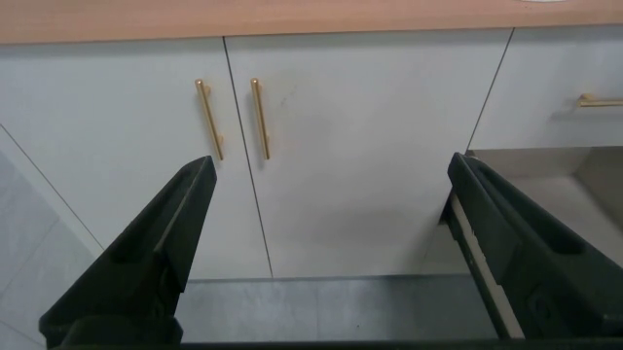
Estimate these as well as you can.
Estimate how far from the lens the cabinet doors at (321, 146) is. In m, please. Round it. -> 0.56 meters
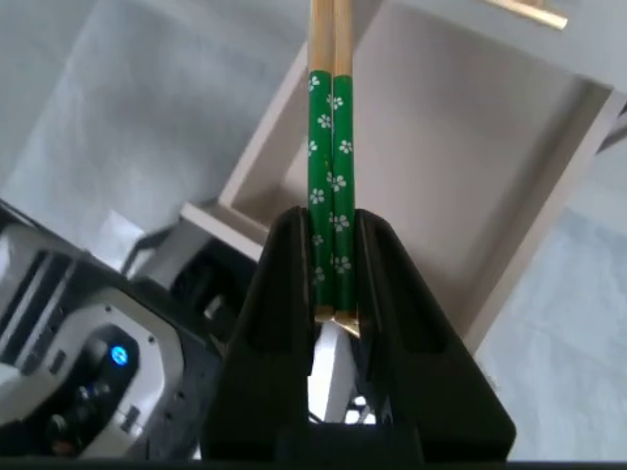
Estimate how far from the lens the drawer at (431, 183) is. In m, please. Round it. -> 0.64 meters
